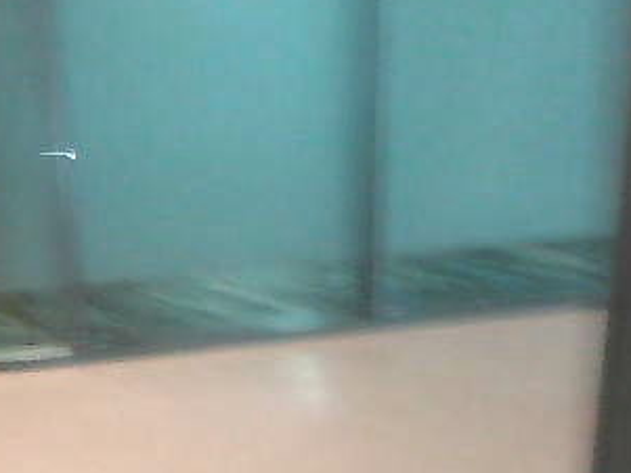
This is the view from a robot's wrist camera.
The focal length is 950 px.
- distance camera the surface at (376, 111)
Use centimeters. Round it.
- Depth: 292 centimeters.
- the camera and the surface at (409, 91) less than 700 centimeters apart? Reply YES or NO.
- YES
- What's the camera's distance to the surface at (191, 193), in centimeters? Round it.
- It's roughly 282 centimeters from the lens.
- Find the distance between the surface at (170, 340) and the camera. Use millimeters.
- About 2931 millimeters.
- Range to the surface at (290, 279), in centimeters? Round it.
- Estimated at 300 centimeters.
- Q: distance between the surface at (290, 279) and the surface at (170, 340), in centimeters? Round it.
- It's about 42 centimeters.
